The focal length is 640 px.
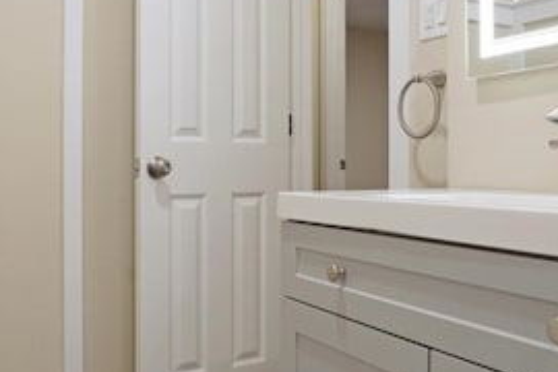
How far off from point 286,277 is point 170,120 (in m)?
0.98

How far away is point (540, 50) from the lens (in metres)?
1.47

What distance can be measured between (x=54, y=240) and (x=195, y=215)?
0.50 m

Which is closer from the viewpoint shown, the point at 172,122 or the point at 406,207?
the point at 406,207

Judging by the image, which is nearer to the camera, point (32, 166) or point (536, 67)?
point (536, 67)

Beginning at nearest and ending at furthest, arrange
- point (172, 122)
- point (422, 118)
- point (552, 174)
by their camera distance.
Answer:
point (552, 174) < point (422, 118) < point (172, 122)

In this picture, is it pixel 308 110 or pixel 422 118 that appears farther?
pixel 308 110

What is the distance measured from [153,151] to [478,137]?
1015 mm

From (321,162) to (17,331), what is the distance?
159 centimetres

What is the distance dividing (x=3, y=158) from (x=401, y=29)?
1321 mm

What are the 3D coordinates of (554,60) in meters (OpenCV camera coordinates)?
(0.57, -0.26, 1.43)

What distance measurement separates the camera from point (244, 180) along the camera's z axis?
2.31 meters

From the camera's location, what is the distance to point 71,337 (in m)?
2.16

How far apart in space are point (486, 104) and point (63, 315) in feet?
4.94

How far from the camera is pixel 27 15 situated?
2075mm

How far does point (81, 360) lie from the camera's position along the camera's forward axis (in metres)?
2.18

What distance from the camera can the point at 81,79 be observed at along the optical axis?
84.8 inches

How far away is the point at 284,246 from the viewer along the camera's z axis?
134cm

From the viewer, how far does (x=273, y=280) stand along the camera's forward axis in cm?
239

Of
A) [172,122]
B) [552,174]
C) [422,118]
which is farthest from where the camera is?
[172,122]

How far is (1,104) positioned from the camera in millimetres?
2034

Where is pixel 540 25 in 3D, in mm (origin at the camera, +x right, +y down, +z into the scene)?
(560, -351, 1481)

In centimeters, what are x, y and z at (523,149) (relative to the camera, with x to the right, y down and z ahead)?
(53, -8, 149)
